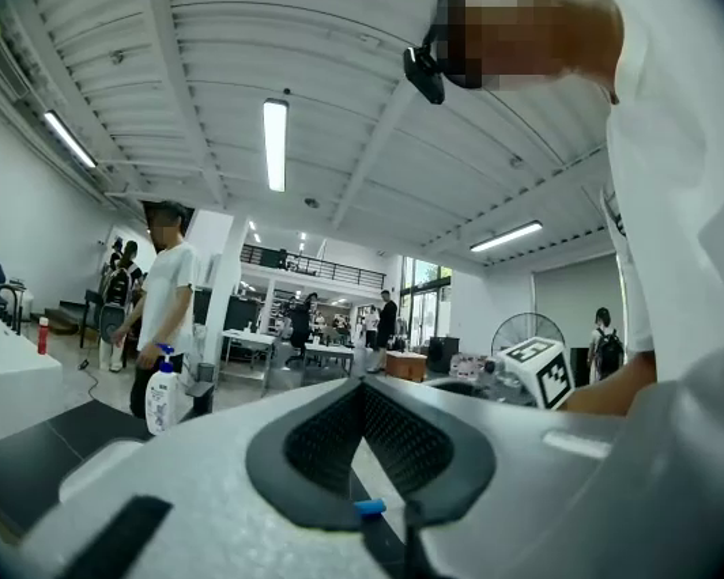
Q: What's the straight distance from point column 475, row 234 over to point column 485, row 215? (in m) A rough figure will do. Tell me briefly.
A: From point column 475, row 234 to point column 485, row 215 it is 0.6 m.
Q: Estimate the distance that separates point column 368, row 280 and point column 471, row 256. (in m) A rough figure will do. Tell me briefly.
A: Measured in 3D, the distance from point column 368, row 280 to point column 471, row 256 is 2.3 m.
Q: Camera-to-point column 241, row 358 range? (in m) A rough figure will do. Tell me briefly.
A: In this image, the depth of point column 241, row 358 is roughly 2.8 m.
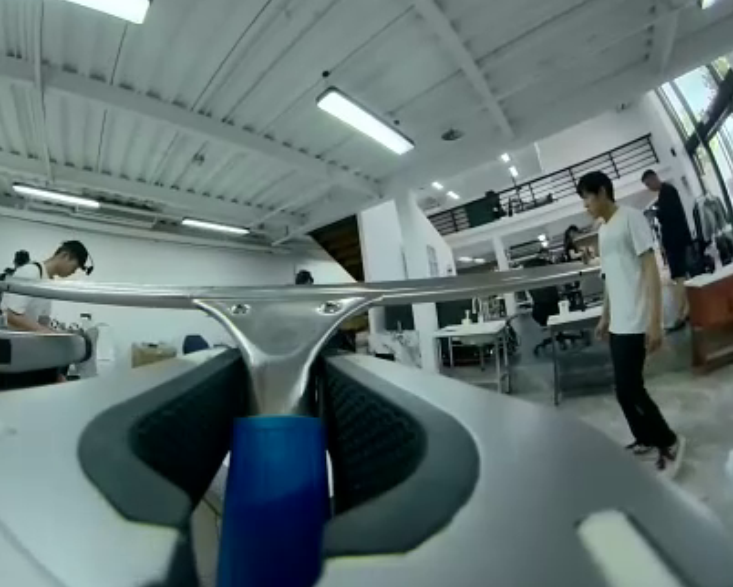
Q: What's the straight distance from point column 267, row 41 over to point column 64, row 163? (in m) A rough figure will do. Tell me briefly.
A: From point column 267, row 41 to point column 64, row 163 it is 3.0 m.
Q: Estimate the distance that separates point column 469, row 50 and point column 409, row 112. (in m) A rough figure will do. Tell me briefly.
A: Measured in 3D, the distance from point column 469, row 50 to point column 409, row 112 is 0.8 m.
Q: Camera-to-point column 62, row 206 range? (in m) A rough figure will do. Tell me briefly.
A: In this image, the depth of point column 62, row 206 is roughly 2.4 m.
